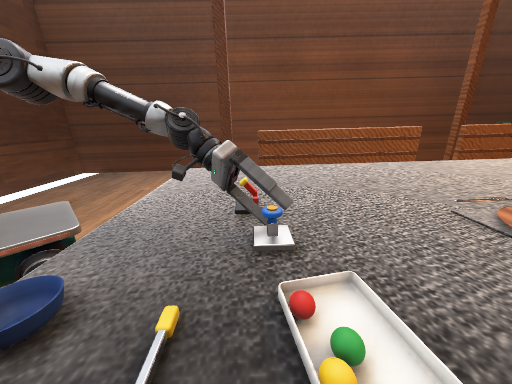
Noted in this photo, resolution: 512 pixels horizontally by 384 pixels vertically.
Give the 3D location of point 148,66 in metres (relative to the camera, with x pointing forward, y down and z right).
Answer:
(4.330, -2.664, -2.281)

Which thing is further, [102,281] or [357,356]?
[102,281]

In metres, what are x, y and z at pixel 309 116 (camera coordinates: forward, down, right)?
(4.717, -1.745, 1.237)

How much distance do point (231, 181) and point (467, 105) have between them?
3773mm

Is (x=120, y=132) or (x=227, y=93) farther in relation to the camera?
(x=120, y=132)

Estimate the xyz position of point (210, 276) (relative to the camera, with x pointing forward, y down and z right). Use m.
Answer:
(0.367, 0.152, -0.082)

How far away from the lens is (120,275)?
376 mm

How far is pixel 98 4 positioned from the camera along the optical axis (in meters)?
3.985

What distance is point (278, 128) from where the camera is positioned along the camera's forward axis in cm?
478.3

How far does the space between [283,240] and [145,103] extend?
16.41 inches

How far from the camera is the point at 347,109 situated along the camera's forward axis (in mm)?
4690

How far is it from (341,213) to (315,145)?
4.588ft

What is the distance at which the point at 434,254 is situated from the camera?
0.410 m

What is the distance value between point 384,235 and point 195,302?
438 millimetres

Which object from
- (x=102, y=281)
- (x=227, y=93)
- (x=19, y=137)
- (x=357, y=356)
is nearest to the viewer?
(x=357, y=356)

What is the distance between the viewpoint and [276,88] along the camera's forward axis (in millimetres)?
4519

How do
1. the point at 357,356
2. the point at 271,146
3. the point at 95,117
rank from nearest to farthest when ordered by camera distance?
the point at 357,356
the point at 271,146
the point at 95,117

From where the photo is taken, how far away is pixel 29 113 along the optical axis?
3823mm

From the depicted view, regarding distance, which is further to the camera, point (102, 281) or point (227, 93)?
point (227, 93)

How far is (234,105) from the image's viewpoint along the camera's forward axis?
4606 millimetres

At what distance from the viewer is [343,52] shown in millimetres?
4336

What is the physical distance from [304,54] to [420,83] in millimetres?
2700

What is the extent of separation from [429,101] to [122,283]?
253.35 inches
